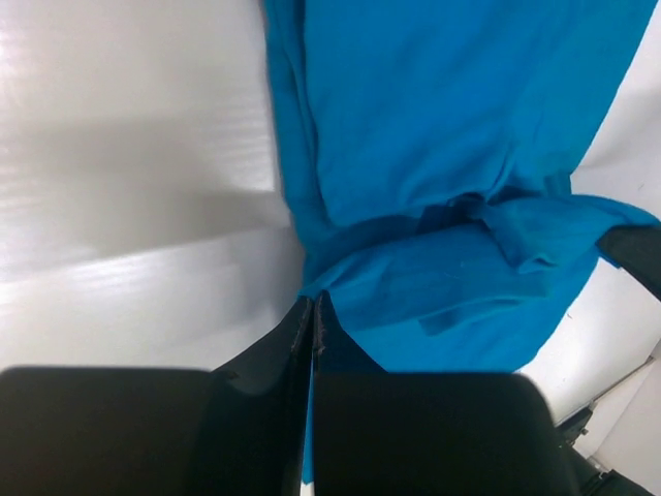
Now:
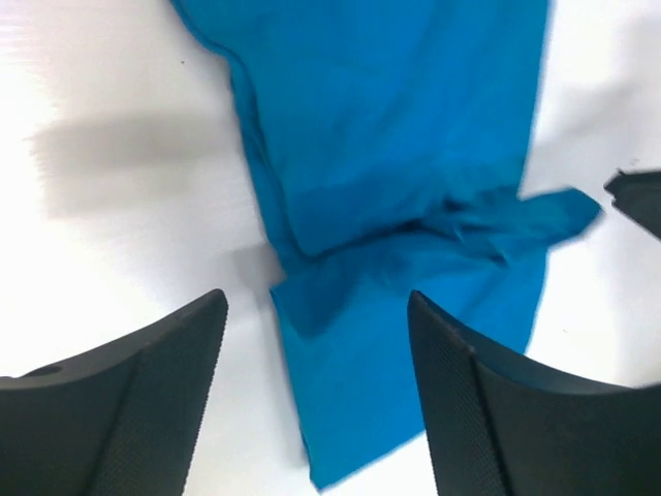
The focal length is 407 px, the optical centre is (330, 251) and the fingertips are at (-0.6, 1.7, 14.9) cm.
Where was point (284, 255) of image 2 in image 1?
[303, 223]
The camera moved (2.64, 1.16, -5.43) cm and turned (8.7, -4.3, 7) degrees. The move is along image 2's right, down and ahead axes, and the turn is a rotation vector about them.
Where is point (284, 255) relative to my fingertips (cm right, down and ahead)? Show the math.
In image 1: (303, 223)
Lens distortion: small
With the camera's turn undone = (303, 223) rotated by (-8.7, 4.3, -7) degrees = (334, 286)
Disparity in x = 334 - 284 = 50 px
Pixels from centre = 334 - 330 = 4 px
Depth = (focal length * move right - pixels from centre * move ahead) / disparity = (407 * 2.64 - 4 * (-5.43)) / 50 = (1074.48 - (-21.72)) / 50 = 1096.2 / 50 = 21.9 cm
Right of the camera = (x - centre x) * depth / focal length = (284 - 330) * 21.9 / 407 = -2.5 cm
Down from the camera = (y - centre y) * depth / focal length = (255 - 251) * 21.9 / 407 = 0.2 cm
Offset = (right, down, depth) - fingertips = (-2.5, 0.2, 21.9) - (-0.6, 1.7, 14.9) = (-1.9, -1.5, 7.0) cm
Is that point where the fingertips would close? no
